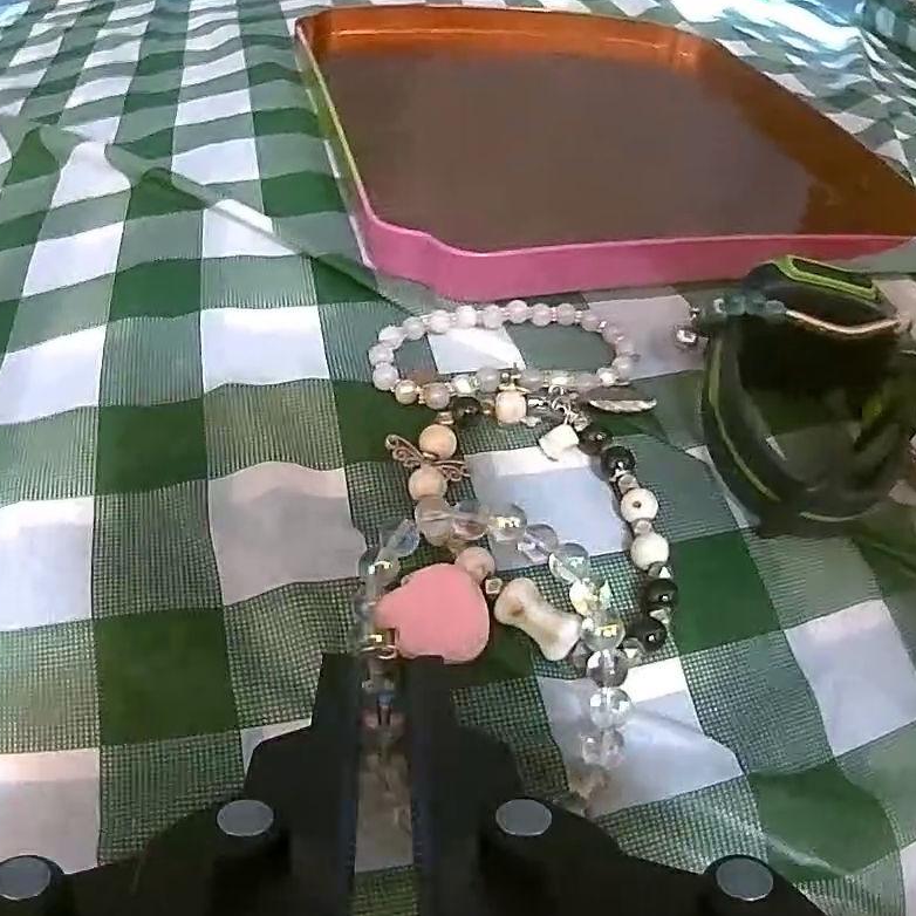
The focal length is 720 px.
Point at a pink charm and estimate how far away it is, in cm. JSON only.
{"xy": [436, 612], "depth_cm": 13.2}
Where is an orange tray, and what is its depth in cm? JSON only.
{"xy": [507, 151], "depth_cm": 25.7}
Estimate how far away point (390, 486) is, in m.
0.156
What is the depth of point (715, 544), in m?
0.149
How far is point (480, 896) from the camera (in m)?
0.064
